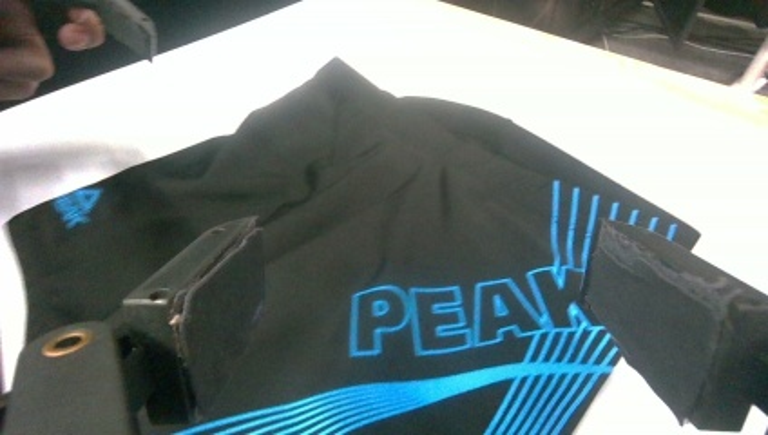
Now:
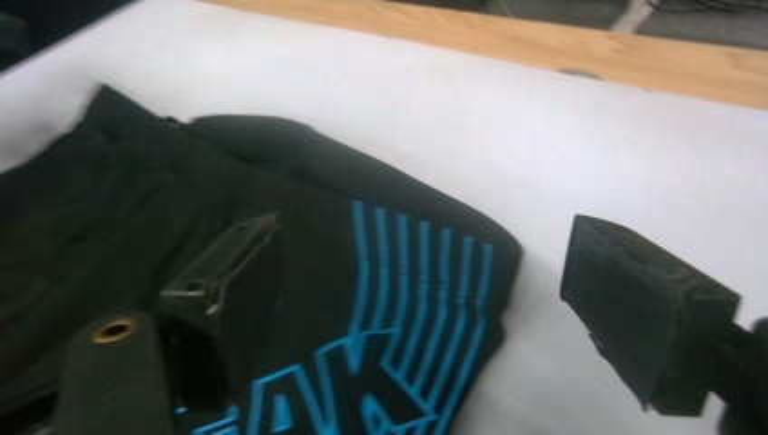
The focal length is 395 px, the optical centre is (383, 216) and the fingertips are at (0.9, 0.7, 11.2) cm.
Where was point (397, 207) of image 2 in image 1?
[585, 191]
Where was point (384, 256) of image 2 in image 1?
[574, 222]
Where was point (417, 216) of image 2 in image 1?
[607, 197]
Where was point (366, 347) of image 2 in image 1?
[567, 275]
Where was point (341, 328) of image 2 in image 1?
[546, 262]
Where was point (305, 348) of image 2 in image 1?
[516, 269]
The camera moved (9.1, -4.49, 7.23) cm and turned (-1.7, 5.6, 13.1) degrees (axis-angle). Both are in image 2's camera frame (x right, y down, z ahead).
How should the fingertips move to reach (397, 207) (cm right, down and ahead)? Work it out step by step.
Match in image 1: (585, 191)
Lens distortion: small
Without the rotation = (585, 191) rotated by (1.7, -5.6, -13.1) degrees = (528, 141)
Disparity in x = 528 - 397 = 131 px
Pixels from centre = 528 - 383 = 145 px
Depth = (focal length * move right - pixels from centre * move ahead) / disparity = (395 * 9.1 - 145 * 7.23) / 131 = (3594.5 - 1048.35) / 131 = 2546.15 / 131 = 19.4 cm
Right of the camera = (x - centre x) * depth / focal length = (397 - 383) * 19.4 / 395 = 0.7 cm
Down from the camera = (y - centre y) * depth / focal length = (207 - 216) * 19.4 / 395 = -0.4 cm
Offset = (right, down, depth) - fingertips = (0.7, -0.4, 19.4) - (0.9, 0.7, 11.2) = (-0.2, -1.1, 8.2) cm
Between the fingers? no
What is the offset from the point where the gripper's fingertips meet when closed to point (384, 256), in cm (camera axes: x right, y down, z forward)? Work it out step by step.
Match in image 1: (574, 222)
Lens distortion: small
Without the rotation = (574, 222) rotated by (1.7, -5.6, -13.1) degrees = (524, 173)
Disparity in x = 524 - 384 = 140 px
Pixels from centre = 524 - 383 = 141 px
Depth = (focal length * move right - pixels from centre * move ahead) / disparity = (395 * 9.1 - 141 * 7.23) / 140 = (3594.5 - 1019.43) / 140 = 2575.07 / 140 = 18.4 cm
Right of the camera = (x - centre x) * depth / focal length = (384 - 383) * 18.4 / 395 = 0.0 cm
Down from the camera = (y - centre y) * depth / focal length = (256 - 216) * 18.4 / 395 = 1.9 cm
Offset = (right, down, depth) - fingertips = (0.0, 1.9, 18.4) - (0.9, 0.7, 11.2) = (-0.9, 1.2, 7.2) cm
Between the fingers? no
